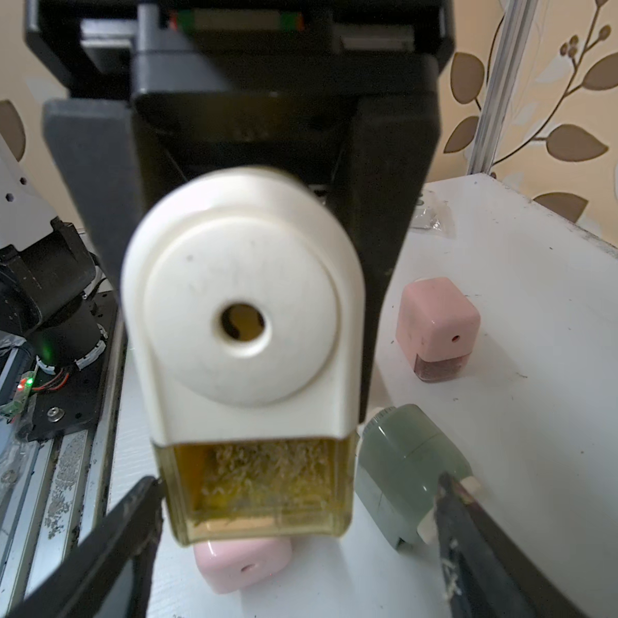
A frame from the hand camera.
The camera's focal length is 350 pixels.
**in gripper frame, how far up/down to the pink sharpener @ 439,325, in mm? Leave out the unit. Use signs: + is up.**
-70

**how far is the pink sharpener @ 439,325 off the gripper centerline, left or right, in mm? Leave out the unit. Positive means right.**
126

